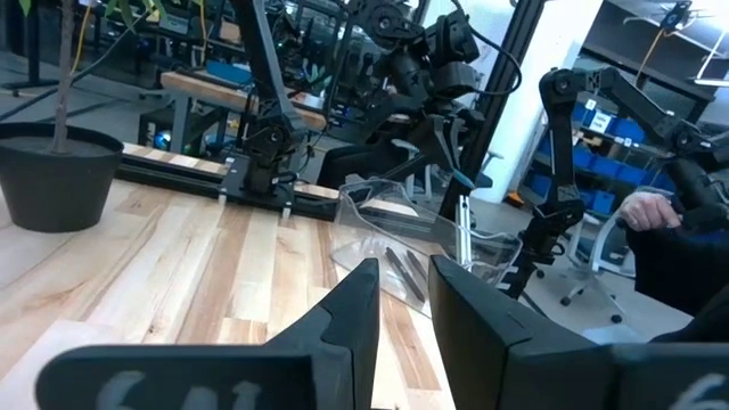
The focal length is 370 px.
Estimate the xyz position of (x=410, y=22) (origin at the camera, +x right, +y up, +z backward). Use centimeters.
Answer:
(6.0, 26.5, -52.2)

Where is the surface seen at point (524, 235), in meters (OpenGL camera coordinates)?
(0.346, -0.059, -0.814)

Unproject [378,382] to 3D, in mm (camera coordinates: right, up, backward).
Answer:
(10, -168, -355)

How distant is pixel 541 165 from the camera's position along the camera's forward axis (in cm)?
430.8

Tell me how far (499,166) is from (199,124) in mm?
3306

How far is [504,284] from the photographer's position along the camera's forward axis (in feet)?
2.605

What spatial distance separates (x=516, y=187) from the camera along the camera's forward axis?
440.2 cm

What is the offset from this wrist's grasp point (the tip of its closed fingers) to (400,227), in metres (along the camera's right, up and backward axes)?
(0.049, -0.015, -0.572)

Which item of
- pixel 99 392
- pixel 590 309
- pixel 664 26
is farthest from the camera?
pixel 664 26

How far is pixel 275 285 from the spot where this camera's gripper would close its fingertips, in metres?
0.370

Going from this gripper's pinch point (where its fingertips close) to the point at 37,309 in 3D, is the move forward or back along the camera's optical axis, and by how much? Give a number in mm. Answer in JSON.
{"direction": "forward", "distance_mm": 206}

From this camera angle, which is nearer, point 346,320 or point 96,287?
point 346,320

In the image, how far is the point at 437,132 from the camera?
0.505m

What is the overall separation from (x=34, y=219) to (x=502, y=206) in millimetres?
4588

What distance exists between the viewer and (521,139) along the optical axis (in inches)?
167.48

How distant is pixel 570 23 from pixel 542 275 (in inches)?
104.49

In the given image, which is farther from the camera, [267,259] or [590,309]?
[590,309]

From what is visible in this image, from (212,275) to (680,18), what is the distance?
17.719 feet

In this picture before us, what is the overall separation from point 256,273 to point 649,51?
525.8cm

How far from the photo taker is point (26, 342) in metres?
0.284

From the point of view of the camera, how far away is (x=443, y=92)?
0.510 meters

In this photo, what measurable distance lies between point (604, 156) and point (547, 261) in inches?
161.68

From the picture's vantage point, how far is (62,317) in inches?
12.38

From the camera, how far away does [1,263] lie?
35.0 cm

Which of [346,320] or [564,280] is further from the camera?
[564,280]

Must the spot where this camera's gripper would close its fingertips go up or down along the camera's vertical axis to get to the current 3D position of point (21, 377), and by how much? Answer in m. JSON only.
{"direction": "down", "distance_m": 0.101}

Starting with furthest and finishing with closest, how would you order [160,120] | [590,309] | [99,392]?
[590,309] > [160,120] > [99,392]
